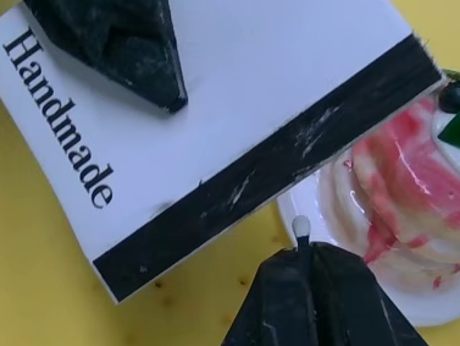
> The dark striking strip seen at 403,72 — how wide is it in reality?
~1.1 centimetres
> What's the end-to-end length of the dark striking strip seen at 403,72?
~8.1 centimetres
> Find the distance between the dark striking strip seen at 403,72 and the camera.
~9.5 centimetres
